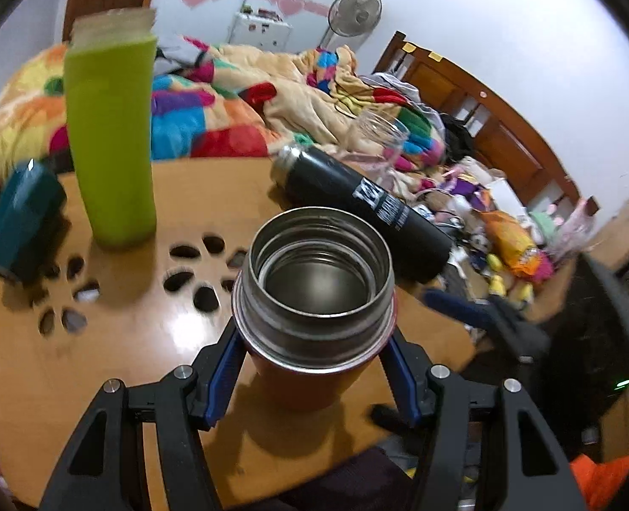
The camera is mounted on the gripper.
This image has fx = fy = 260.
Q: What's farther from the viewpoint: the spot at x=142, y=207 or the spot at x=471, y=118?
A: the spot at x=471, y=118
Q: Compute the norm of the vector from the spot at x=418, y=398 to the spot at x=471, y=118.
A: 143.0 centimetres
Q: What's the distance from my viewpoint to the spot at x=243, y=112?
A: 47.3 centimetres
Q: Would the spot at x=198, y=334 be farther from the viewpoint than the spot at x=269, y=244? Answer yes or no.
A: yes
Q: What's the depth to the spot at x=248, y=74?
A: 58.6 centimetres
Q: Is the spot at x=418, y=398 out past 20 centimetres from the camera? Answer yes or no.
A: no
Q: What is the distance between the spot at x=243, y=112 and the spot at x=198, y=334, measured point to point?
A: 47.4 centimetres
